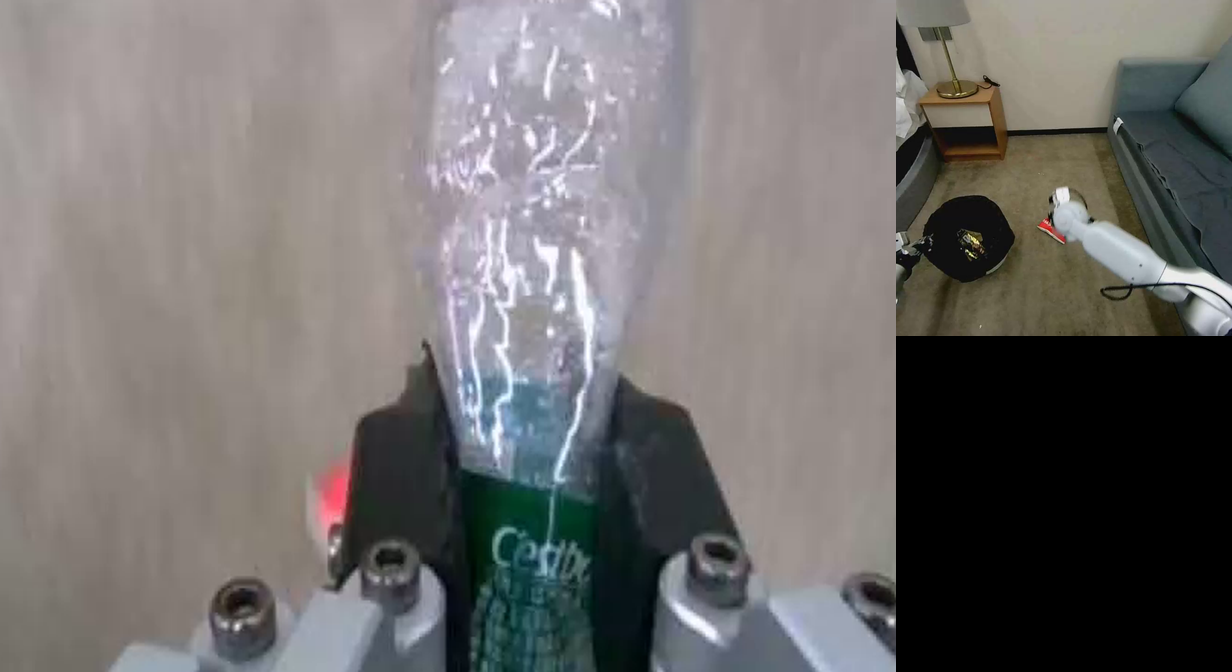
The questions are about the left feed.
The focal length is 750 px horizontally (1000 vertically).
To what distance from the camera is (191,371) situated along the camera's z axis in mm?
463

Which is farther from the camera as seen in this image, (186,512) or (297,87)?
(297,87)

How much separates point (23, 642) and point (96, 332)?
147 mm

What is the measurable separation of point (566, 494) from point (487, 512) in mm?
12

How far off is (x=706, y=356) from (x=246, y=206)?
1.015 ft

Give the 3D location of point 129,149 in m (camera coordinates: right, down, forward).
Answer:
(-0.221, -0.097, 0.520)

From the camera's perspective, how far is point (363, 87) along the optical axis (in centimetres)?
53.9

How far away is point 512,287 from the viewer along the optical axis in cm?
11.8

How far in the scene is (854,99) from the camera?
0.541 meters

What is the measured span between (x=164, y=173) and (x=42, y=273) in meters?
0.093

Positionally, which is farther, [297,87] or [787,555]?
[297,87]

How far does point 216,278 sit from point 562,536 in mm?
413

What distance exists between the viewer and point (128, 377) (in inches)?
18.16

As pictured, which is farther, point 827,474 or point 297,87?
point 297,87

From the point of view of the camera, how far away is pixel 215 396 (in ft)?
1.502

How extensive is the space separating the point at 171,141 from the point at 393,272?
17.6 centimetres

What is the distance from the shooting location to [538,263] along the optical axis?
0.117 metres

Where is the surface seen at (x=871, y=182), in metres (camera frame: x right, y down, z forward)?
(0.290, -0.079, 0.517)

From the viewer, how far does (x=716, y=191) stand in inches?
20.20

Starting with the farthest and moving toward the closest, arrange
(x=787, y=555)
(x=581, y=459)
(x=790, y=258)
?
(x=790, y=258)
(x=787, y=555)
(x=581, y=459)

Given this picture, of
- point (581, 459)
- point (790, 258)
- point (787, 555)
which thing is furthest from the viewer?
point (790, 258)

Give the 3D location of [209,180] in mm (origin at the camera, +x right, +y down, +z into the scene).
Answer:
(-163, -79, 512)

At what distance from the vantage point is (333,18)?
1.839 feet
